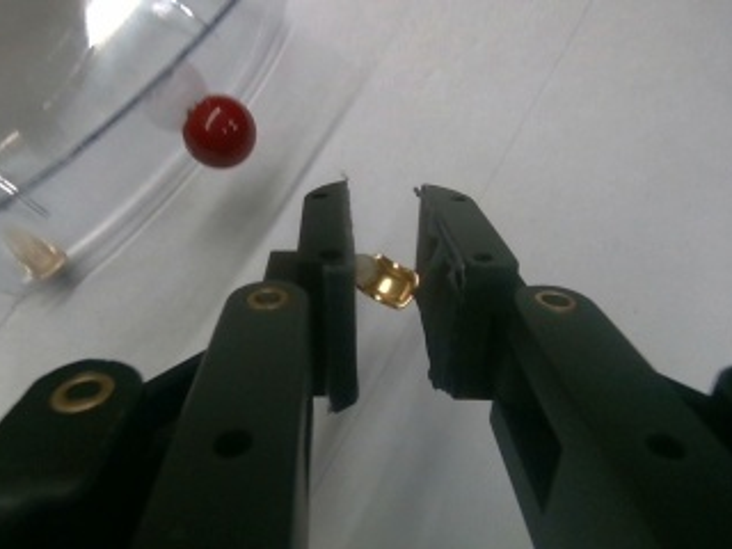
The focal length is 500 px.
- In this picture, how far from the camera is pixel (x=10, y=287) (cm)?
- Pixel (x=10, y=287) sits about 12.9 centimetres away.
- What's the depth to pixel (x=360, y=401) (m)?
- 0.130 metres from the camera.
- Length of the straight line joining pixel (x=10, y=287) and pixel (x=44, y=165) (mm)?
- I get 37 millimetres.
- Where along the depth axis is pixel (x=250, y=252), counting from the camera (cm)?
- It's roughly 13.9 centimetres from the lens.
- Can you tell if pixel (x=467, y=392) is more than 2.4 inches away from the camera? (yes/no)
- Yes
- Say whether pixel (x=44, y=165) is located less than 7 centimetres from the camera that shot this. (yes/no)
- No
